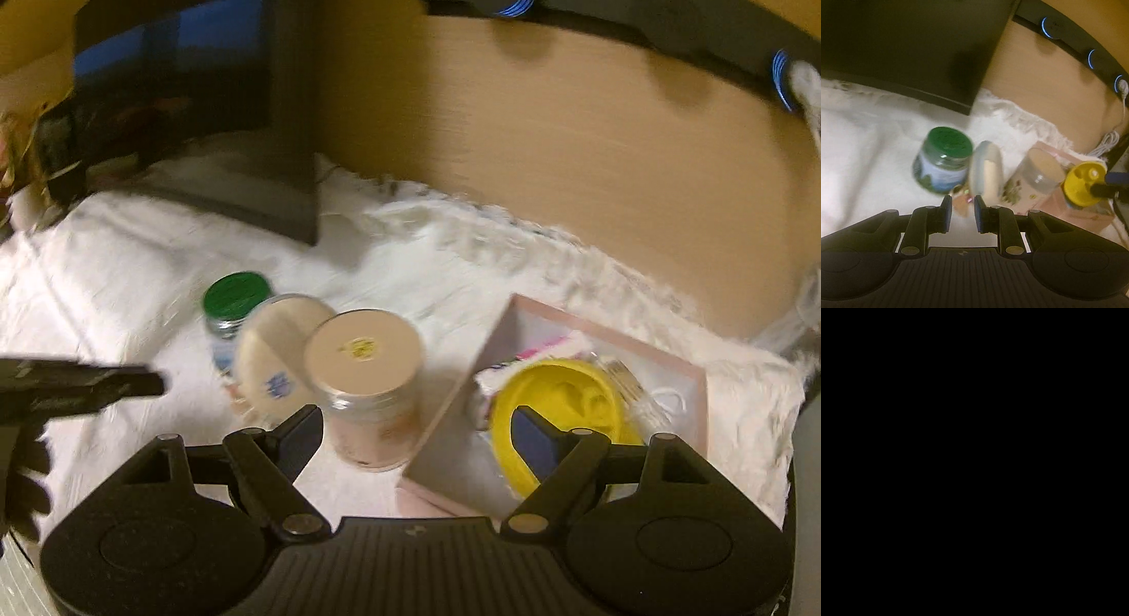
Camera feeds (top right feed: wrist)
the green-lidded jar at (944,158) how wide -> approx. 71 mm
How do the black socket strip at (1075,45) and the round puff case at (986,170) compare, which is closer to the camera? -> the round puff case
